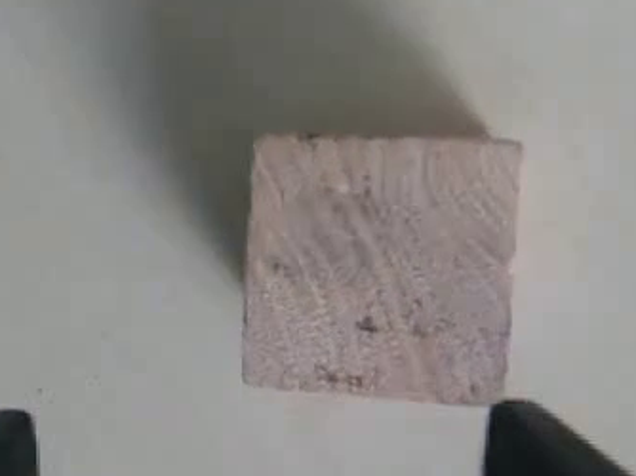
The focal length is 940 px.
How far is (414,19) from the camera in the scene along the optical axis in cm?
21.8

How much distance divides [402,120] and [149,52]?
0.207ft

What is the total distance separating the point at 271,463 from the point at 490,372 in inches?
3.19

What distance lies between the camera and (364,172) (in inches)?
6.70

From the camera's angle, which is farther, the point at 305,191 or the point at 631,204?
the point at 631,204

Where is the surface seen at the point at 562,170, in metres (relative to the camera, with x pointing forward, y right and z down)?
(0.218, 0.055, -0.015)

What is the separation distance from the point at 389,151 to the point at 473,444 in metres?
0.090

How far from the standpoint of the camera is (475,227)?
0.554 feet

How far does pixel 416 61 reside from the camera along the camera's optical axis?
0.218m

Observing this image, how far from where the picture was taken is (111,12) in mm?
224

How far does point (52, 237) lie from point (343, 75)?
8.3 cm

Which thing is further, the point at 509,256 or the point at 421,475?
the point at 421,475

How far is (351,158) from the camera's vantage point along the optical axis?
6.70 inches

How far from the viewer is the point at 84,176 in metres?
0.229

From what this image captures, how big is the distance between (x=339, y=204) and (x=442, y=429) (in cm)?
8.1

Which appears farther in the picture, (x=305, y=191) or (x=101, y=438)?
(x=101, y=438)

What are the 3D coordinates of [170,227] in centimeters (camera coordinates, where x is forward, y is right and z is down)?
(22.9, -3.6, -0.3)

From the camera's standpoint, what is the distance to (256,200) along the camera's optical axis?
0.173 meters

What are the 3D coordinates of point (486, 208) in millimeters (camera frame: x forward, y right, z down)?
(168, 30, -5)

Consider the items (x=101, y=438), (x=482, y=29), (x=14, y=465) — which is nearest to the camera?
(x=14, y=465)

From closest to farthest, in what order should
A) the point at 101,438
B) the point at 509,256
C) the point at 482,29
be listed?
1. the point at 509,256
2. the point at 482,29
3. the point at 101,438

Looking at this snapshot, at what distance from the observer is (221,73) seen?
223 mm

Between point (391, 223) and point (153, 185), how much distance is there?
0.079m
